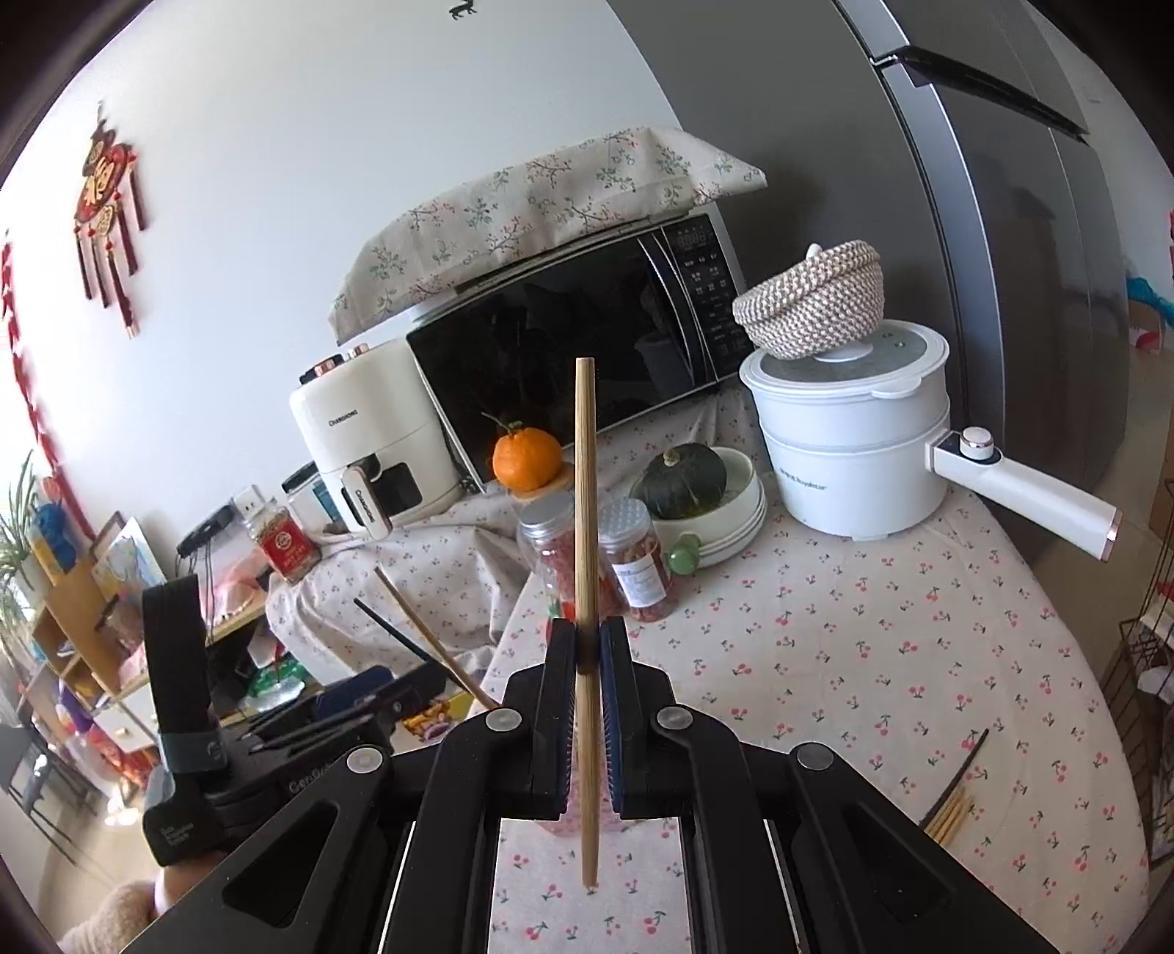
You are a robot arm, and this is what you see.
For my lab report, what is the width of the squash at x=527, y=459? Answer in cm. 8.1
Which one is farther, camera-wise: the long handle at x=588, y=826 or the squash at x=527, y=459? squash
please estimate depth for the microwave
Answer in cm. 55.3
